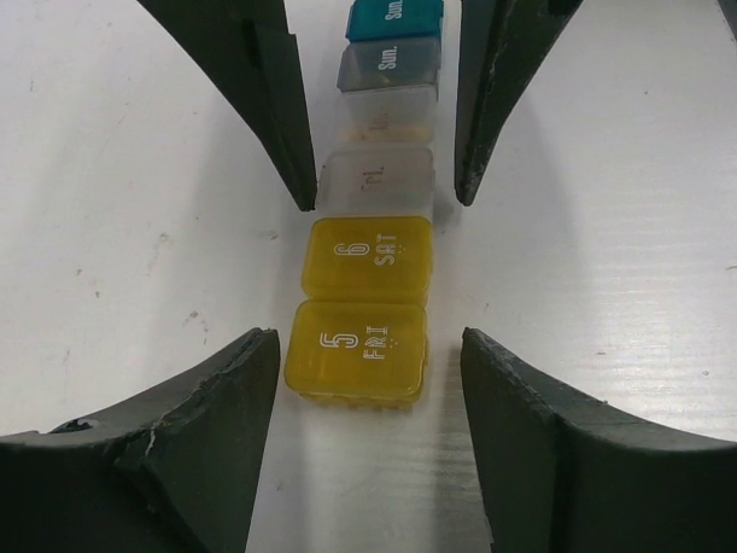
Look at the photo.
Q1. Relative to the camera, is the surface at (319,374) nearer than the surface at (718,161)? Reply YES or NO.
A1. YES

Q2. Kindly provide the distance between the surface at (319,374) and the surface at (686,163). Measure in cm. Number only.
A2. 14.8

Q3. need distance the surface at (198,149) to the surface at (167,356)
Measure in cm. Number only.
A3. 9.9

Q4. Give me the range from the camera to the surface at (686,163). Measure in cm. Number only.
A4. 16.7

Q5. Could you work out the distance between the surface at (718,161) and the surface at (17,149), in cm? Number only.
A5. 31.9

